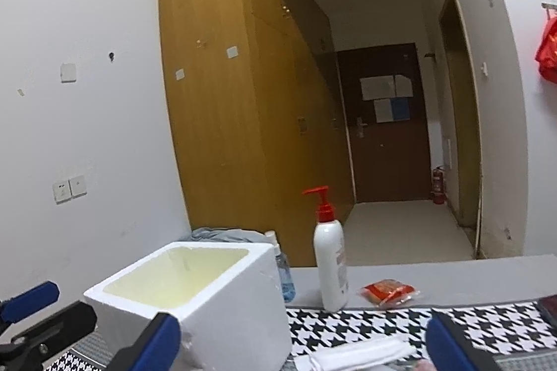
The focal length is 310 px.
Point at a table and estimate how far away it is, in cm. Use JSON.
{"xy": [475, 278], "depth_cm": 49.0}
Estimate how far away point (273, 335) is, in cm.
35.3
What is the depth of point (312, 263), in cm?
222.3
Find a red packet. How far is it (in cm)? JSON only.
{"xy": [388, 290], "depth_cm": 47.4}
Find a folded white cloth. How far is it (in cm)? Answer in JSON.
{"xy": [350, 358], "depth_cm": 30.5}
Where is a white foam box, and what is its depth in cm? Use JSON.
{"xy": [201, 329], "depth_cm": 24.0}
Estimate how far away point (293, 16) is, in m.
2.020
